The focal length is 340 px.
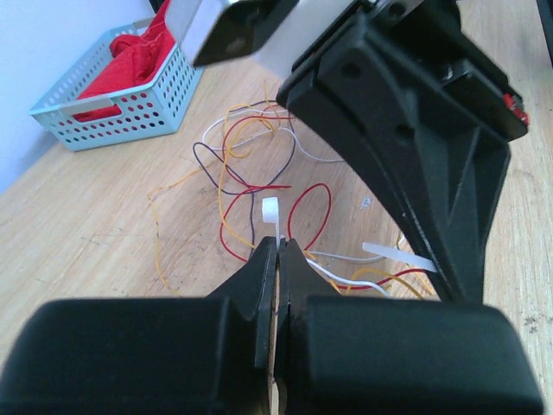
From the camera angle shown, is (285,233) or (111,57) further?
(111,57)

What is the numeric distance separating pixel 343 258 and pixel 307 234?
0.043 meters

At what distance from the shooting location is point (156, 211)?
1.277 ft

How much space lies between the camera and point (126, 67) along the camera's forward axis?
56.1 cm

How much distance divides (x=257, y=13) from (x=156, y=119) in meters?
0.384

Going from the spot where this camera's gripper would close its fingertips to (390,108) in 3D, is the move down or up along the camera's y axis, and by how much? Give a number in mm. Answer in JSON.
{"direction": "up", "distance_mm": 57}

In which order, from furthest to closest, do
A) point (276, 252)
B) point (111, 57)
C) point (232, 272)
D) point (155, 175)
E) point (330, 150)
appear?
1. point (111, 57)
2. point (155, 175)
3. point (330, 150)
4. point (232, 272)
5. point (276, 252)

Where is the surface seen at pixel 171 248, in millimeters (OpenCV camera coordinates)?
(-107, 41, 344)

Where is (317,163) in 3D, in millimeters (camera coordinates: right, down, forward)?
(45, -49, 371)

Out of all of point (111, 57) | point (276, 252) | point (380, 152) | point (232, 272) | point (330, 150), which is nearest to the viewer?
point (276, 252)

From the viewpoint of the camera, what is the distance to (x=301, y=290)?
8.6cm

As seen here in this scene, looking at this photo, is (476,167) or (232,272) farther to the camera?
(232,272)

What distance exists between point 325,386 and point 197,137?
470mm

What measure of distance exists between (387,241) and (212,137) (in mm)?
279

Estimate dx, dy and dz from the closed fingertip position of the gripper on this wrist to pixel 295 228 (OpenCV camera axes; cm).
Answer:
(2.4, 0.1, 17.0)

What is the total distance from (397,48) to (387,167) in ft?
0.155

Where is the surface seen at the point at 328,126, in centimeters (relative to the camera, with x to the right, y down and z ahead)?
(2.4, -3.7, 15.4)

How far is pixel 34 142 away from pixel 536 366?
73.3 cm

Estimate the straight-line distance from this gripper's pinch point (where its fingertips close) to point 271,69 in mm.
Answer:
90

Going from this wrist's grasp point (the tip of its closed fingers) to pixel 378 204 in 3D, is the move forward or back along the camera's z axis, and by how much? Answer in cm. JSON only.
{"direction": "forward", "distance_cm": 16.4}

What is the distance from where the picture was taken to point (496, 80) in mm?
147

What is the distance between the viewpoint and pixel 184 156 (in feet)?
1.466

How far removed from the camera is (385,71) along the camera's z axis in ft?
0.410

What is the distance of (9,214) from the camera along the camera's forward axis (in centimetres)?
46.2

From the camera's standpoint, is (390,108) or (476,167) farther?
(476,167)

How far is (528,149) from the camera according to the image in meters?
0.311

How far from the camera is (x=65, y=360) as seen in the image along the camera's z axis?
3.1 cm
